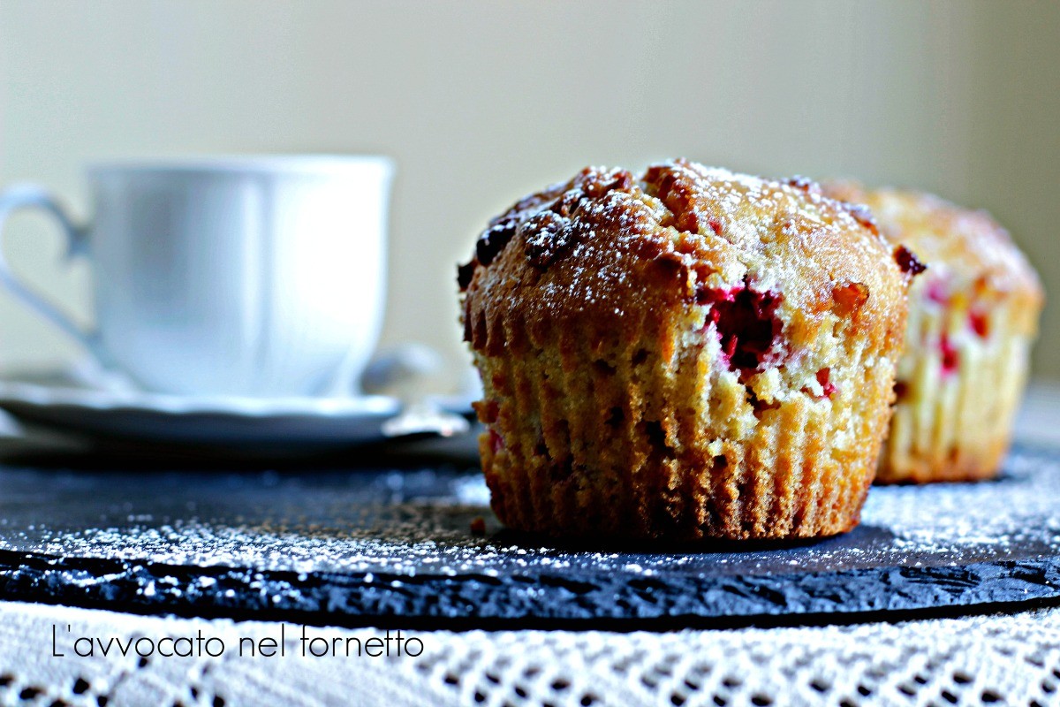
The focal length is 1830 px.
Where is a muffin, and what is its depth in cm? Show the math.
Position in the image: (684, 354)
Endpoints: (473, 357), (897, 354)
Apparent size = √((897 - 473)² + (357 - 354)²) = 424 px
Real size ≈ 7.0 cm
Distance from the camera = focal length · real size / apparent size = 1830 · 7.0 / 424 = 30.2 cm
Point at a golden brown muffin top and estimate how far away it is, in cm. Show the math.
Position in the image: (677, 254)
Endpoints: (461, 267), (906, 254)
Apparent size = √((906 - 461)² + (267 - 254)²) = 445 px
Real size ≈ 7.4 cm
Distance from the camera = focal length · real size / apparent size = 1830 · 7.4 / 445 = 30.4 cm
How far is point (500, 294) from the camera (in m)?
0.31
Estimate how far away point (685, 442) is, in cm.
29.9
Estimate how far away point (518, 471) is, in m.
0.32
